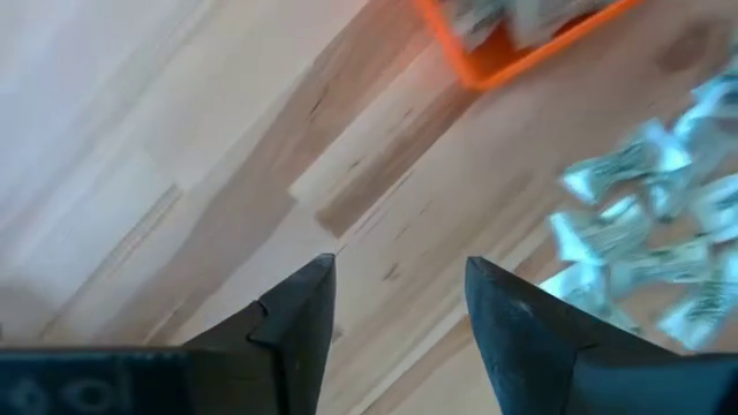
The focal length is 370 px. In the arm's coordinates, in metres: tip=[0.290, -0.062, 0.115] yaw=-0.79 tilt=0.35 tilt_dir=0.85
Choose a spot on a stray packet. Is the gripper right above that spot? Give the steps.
Stray packet: pixel (597, 238)
Where the gripper would land: (394, 243)
Offset right in the picture ≈ 0.114 m
Offset up in the picture ≈ 0.004 m
Picture right, in the arm's axes = (cos(yaw), sin(yaw)) = (cos(-0.79), sin(-0.79)) = (0.704, -0.710)
Picture up, in the arm's axes = (-sin(yaw), cos(yaw)) = (0.710, 0.704)
Move = offset right * picture right + offset up * picture up = 0.114 * (0.704, -0.710) + 0.004 * (0.710, 0.704) = (0.083, -0.078) m
New position = tip + move = (0.290, -0.062) + (0.083, -0.078) = (0.373, -0.140) m
Distance to move = sqrt(0.083^2 + (-0.078)^2) = 0.114 m
Lined up (within 0.02 m)? 0.114 >= 0.02, so no
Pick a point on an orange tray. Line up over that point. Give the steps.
Orange tray: pixel (488, 65)
Where the gripper would land: (394, 243)
Offset right in the picture ≈ 0.055 m
Offset up in the picture ≈ 0.104 m
Picture right, in the arm's axes = (cos(yaw), sin(yaw)) = (cos(-0.79), sin(-0.79)) = (0.704, -0.710)
Picture up, in the arm's axes = (-sin(yaw), cos(yaw)) = (0.710, 0.704)
Move = offset right * picture right + offset up * picture up = 0.055 * (0.704, -0.710) + 0.104 * (0.710, 0.704) = (0.113, 0.034) m
New position = tip + move = (0.290, -0.062) + (0.113, 0.034) = (0.403, -0.028) m
Distance to move = sqrt(0.113^2 + 0.034^2) = 0.118 m
Lined up to begin with (within 0.02 m)? 0.118 >= 0.02, so no
